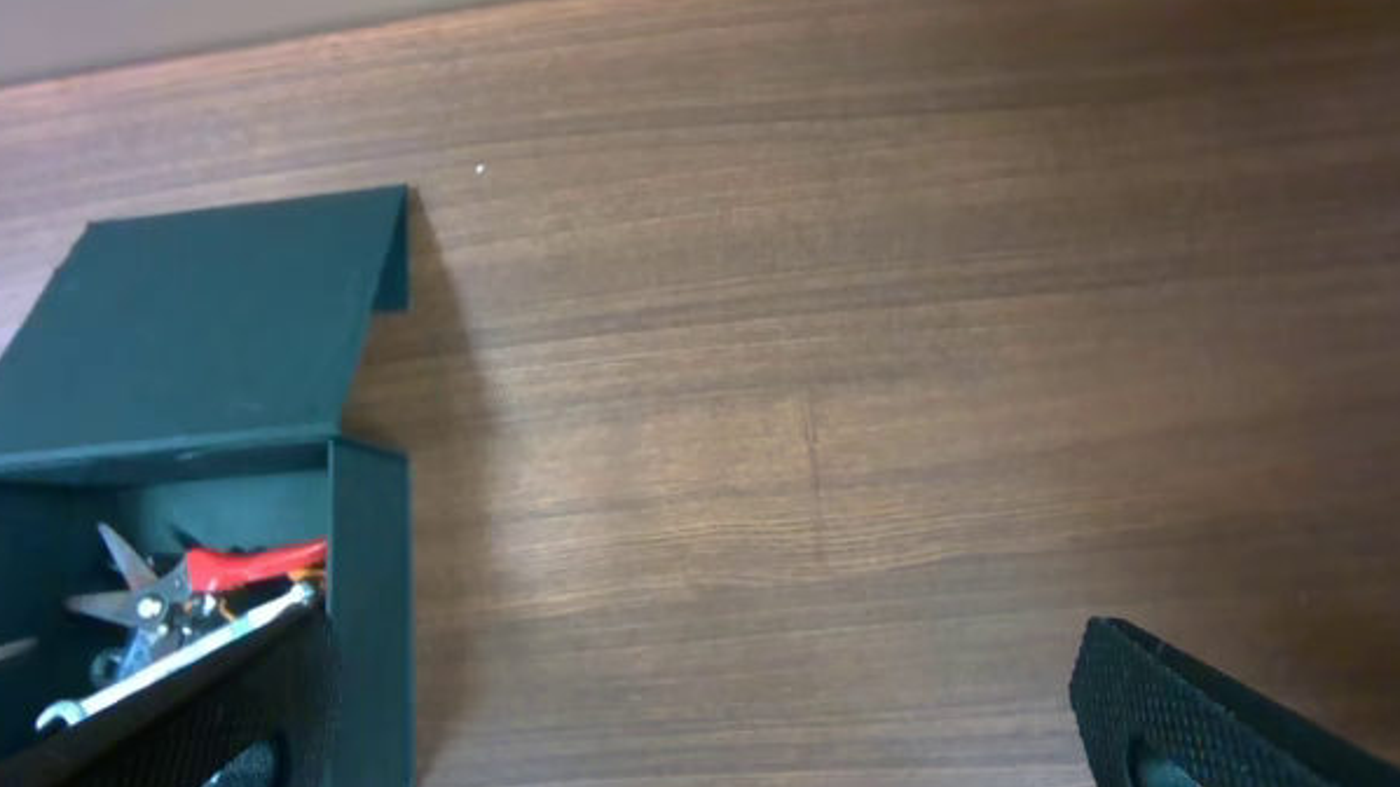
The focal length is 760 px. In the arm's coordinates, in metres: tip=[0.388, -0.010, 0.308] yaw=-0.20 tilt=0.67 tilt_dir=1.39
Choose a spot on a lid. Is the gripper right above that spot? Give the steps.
Lid: pixel (188, 340)
Where the gripper would land: (721, 579)
Error right in the image ≈ -0.278 m
Error up in the image ≈ 0.118 m
Image right, in the arm's axes = (cos(yaw), sin(yaw)) = (cos(-0.20), sin(-0.20)) = (0.980, -0.199)
Image up, in the arm's axes = (-sin(yaw), cos(yaw)) = (0.199, 0.980)
Move = error right × image right + error up × image up = -0.278 × (0.980, -0.199) + 0.118 × (0.199, 0.980) = (-0.249, 0.171) m
New position = tip + move = (0.388, -0.010) + (-0.249, 0.171) = (0.139, 0.161) m
Length of the move = √((-0.249)² + 0.171²) = 0.302 m
Lined up (within 0.02 m)? 0.302 ≥ 0.02, so no
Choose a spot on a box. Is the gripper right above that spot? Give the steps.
Box: pixel (158, 406)
Where the gripper would land: (721, 579)
Error right in the image ≈ -0.275 m
Error up in the image ≈ 0.080 m
Image right, in the arm's axes = (cos(yaw), sin(yaw)) = (cos(-0.20), sin(-0.20)) = (0.980, -0.199)
Image up, in the arm's axes = (-sin(yaw), cos(yaw)) = (0.199, 0.980)
Move = error right × image right + error up × image up = -0.275 × (0.980, -0.199) + 0.080 × (0.199, 0.980) = (-0.254, 0.133) m
New position = tip + move = (0.388, -0.010) + (-0.254, 0.133) = (0.134, 0.123) m
Length of the move = √((-0.254)² + 0.133²) = 0.287 m
Lined up (within 0.02 m)? 0.287 ≥ 0.02, so no
